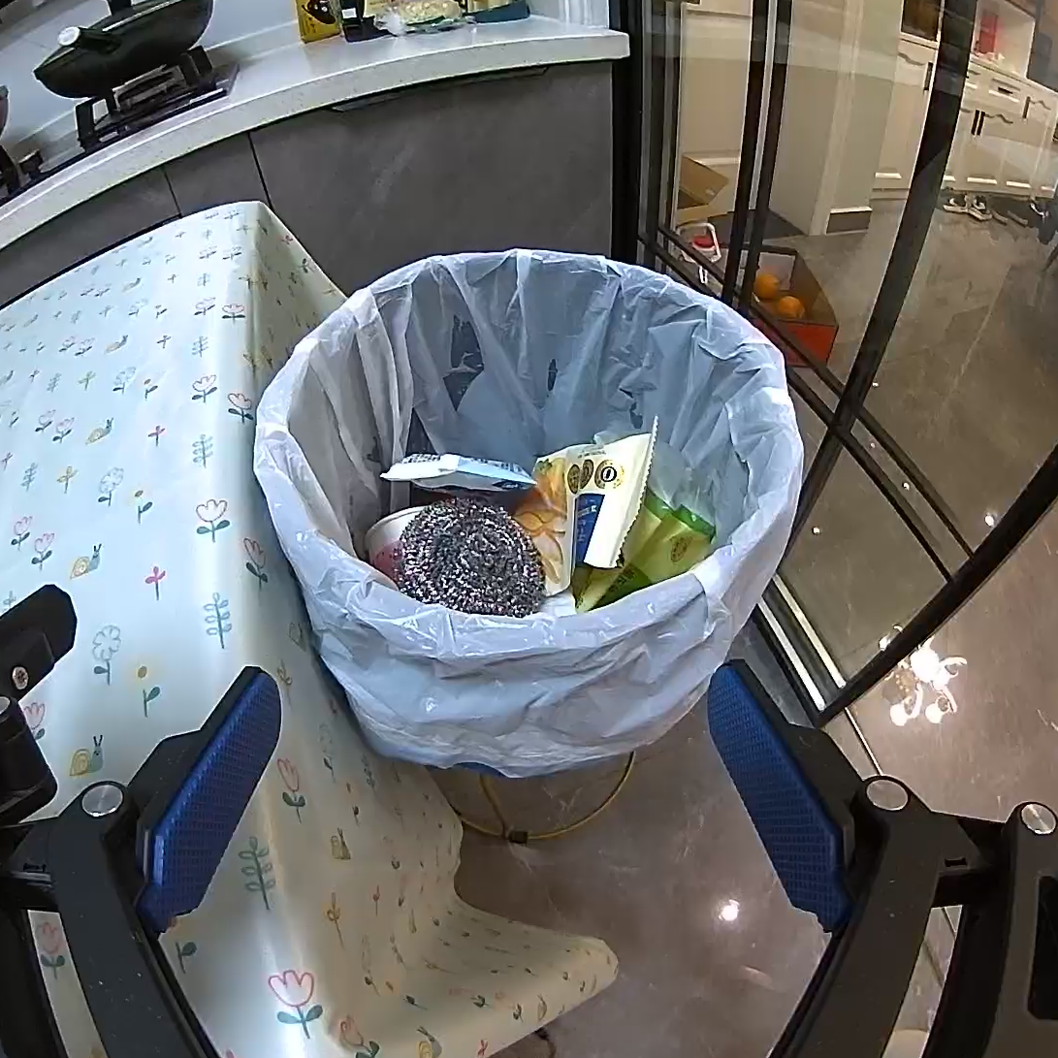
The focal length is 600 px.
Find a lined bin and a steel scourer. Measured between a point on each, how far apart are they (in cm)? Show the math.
Lined bin: at (765, 445), depth ≈ 25.5 cm
Steel scourer: at (469, 559), depth ≈ 32.4 cm
Gap across the image ≈ 14.8 cm
Depth gap = 32.4 − 25.5 = 6.9 cm
Total distance = √(gap across the image² + depth gap²) = √(14.8² + 6.9²) = 16.3 cm
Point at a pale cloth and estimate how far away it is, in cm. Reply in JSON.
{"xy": [38, 445], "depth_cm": 29.8}
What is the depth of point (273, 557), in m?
0.258
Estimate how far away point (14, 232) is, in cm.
52.8
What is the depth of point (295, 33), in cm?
86.8
